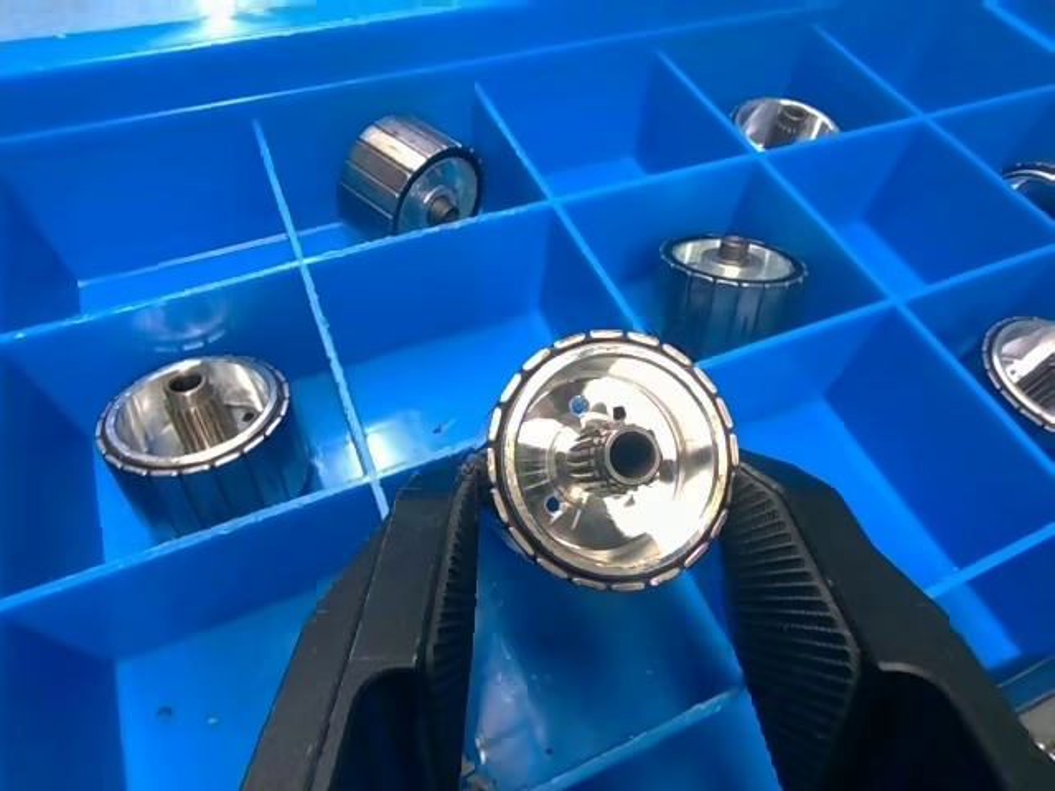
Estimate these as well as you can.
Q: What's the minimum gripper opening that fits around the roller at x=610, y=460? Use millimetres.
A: 34 mm
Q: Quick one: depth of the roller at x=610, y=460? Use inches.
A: 3.6 in
